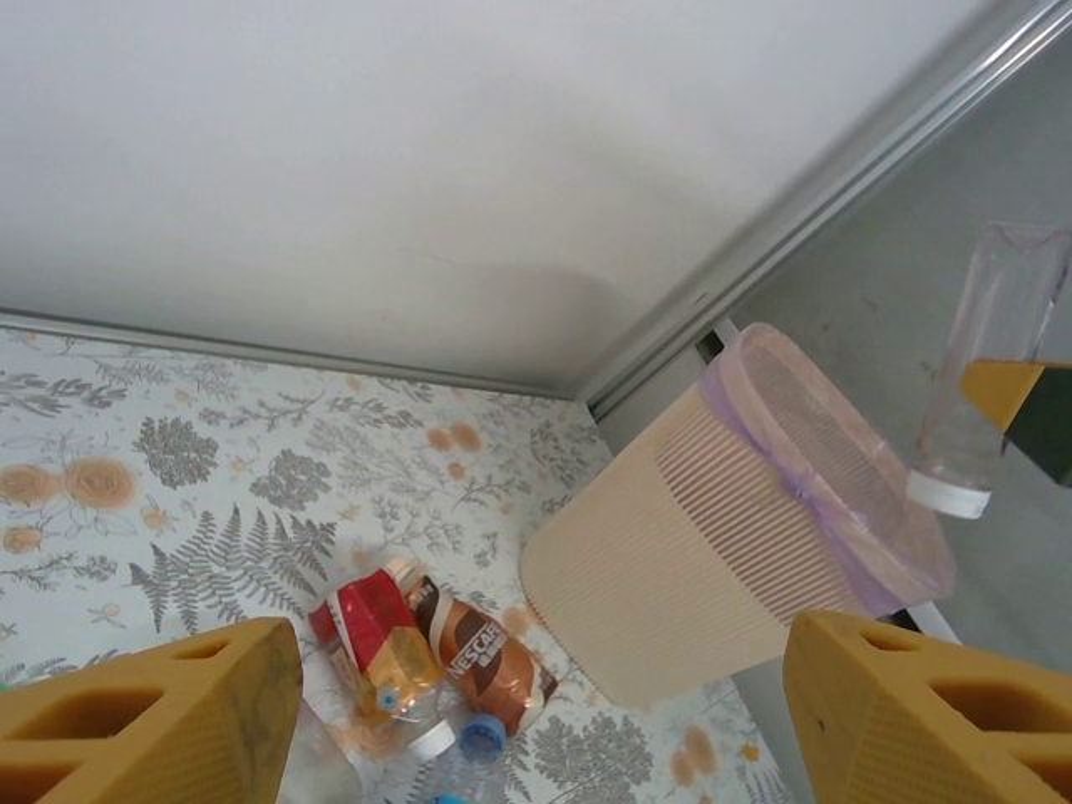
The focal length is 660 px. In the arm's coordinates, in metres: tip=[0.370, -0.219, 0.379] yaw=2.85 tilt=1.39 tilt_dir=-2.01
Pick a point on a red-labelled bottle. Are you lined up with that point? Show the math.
Red-labelled bottle: at (374, 633)
Spot straight below the gripper: below the picture
Offset right in the picture ≈ 0.105 m
Offset up in the picture ≈ 0.194 m
Picture right, in the arm's axes = (cos(yaw), sin(yaw)) = (cos(2.85), sin(2.85)) = (-0.958, 0.287)
Picture up, in the arm's axes = (-sin(yaw), cos(yaw)) = (-0.287, -0.958)
Move = offset right × picture right + offset up × picture up = 0.105 × (-0.958, 0.287) + 0.194 × (-0.287, -0.958) = (-0.156, -0.156) m
Goal = tip + move = (0.370, -0.219) + (-0.156, -0.156) = (0.214, -0.375) m
Length of the move = √((-0.156)² + (-0.156)²) = 0.221 m
Lined up (within 0.02 m)? 0.221 ≥ 0.02, so no
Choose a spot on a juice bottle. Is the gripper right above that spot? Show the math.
Juice bottle: at (1010, 295)
Spot straight below the gripper: below the picture
Offset right in the picture ≈ 0.238 m
Offset up in the picture ≈ 0.238 m
Picture right, in the arm's axes = (cos(yaw), sin(yaw)) = (cos(2.85), sin(2.85)) = (-0.958, 0.287)
Picture up, in the arm's axes = (-sin(yaw), cos(yaw)) = (-0.287, -0.958)
Move = offset right × picture right + offset up × picture up = 0.238 × (-0.958, 0.287) + 0.238 × (-0.287, -0.958) = (-0.296, -0.160) m
Goal = tip + move = (0.370, -0.219) + (-0.296, -0.160) = (0.074, -0.379) m
Length of the move = √((-0.296)² + (-0.160)²) = 0.336 m
Lined up (within 0.02 m)? 0.336 ≥ 0.02, so no
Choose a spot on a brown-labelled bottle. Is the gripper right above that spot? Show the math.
Brown-labelled bottle: at (481, 647)
Spot straight below the gripper: below the picture
Offset right in the picture ≈ 0.193 m
Offset up in the picture ≈ 0.218 m
Picture right, in the arm's axes = (cos(yaw), sin(yaw)) = (cos(2.85), sin(2.85)) = (-0.958, 0.287)
Picture up, in the arm's axes = (-sin(yaw), cos(yaw)) = (-0.287, -0.958)
Move = offset right × picture right + offset up × picture up = 0.193 × (-0.958, 0.287) + 0.218 × (-0.287, -0.958) = (-0.247, -0.153) m
Goal = tip + move = (0.370, -0.219) + (-0.247, -0.153) = (0.123, -0.372) m
Length of the move = √((-0.247)² + (-0.153)²) = 0.291 m
Lined up (within 0.02 m)? 0.291 ≥ 0.02, so no
